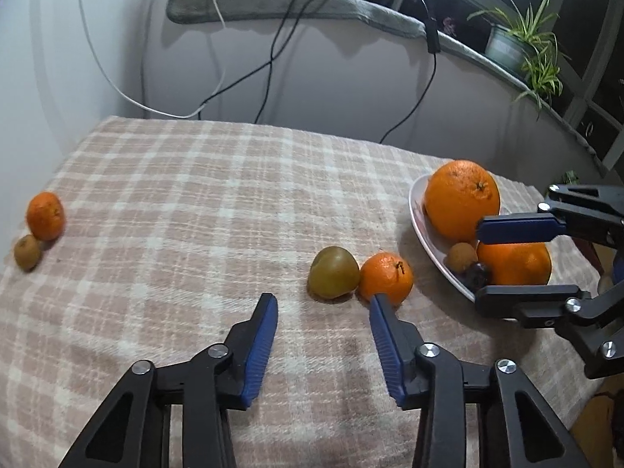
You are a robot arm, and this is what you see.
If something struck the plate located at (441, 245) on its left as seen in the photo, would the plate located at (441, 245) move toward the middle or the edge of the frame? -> The edge
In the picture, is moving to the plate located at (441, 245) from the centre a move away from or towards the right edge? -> Towards
